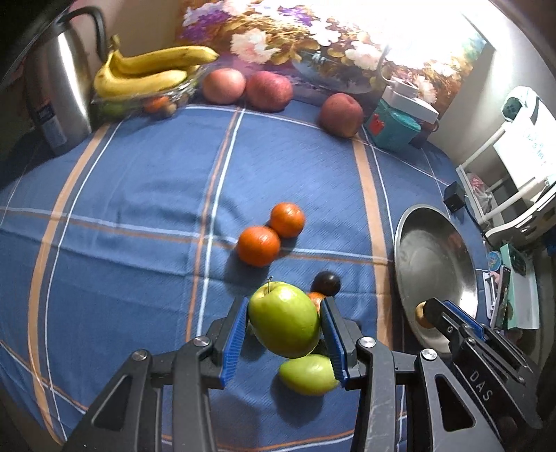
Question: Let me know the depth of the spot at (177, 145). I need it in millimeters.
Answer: ~243 mm

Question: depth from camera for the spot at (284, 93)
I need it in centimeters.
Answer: ~28.3 cm

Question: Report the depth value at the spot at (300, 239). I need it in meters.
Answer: ~0.237 m

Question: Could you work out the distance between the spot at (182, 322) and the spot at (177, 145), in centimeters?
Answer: ~22.5 cm

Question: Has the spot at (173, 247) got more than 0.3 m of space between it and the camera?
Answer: nope

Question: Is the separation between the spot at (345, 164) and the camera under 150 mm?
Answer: nope

